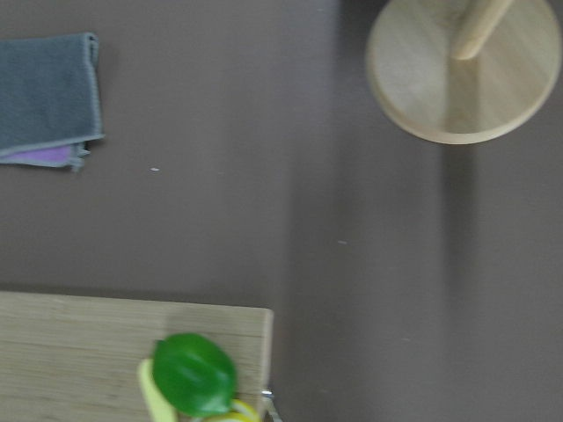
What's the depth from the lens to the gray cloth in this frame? 0.387 metres.
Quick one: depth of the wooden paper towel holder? 0.327 metres.
